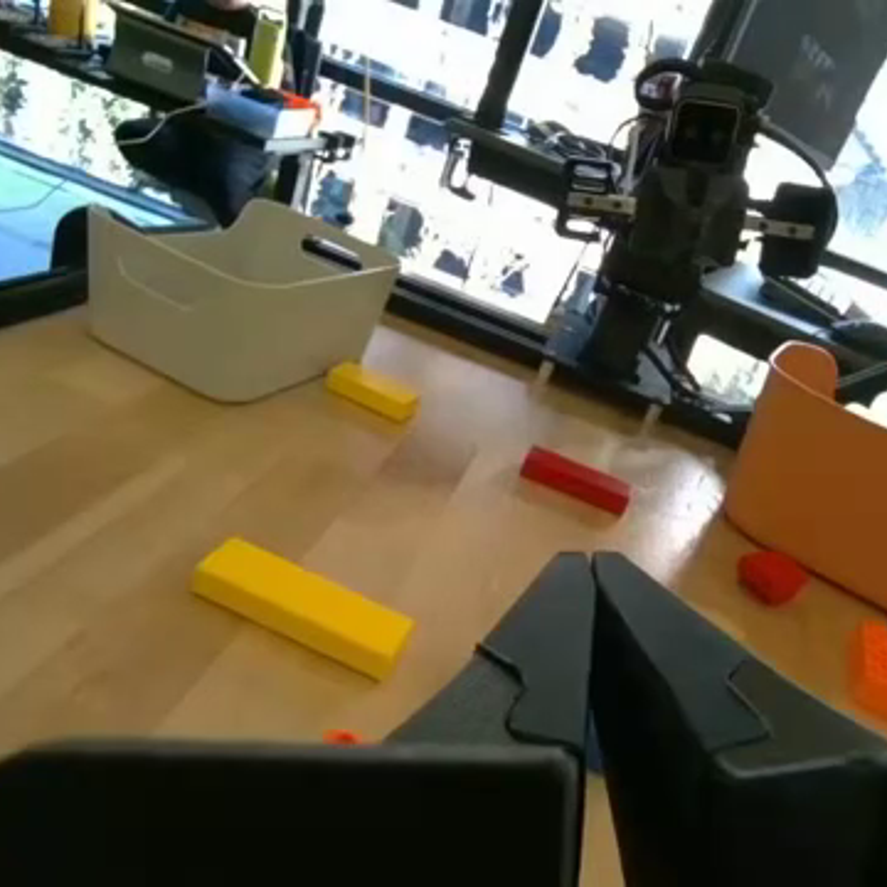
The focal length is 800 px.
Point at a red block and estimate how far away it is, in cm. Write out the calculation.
Pixel: (553, 469)
Endpoints: (525, 459), (630, 502)
Apparent size = sqrt((630 - 525)^2 + (502 - 459)^2) = 113 px
Physical size ≈ 7.8 cm
Distance = focal length * physical size / apparent size = 800 * 7.8 / 113 = 55.2 cm
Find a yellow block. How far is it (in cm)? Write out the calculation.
Pixel: (250, 580)
Endpoints: (204, 559), (400, 652)
Apparent size = sqrt((400 - 204)^2 + (652 - 559)^2) = 217 px
Physical size ≈ 9.4 cm
Distance = focal length * physical size / apparent size = 800 * 9.4 / 217 = 34.7 cm
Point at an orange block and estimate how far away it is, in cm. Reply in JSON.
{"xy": [885, 676], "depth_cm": 44.7}
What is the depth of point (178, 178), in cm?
228.4
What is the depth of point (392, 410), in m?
0.561
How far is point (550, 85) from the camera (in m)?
3.002
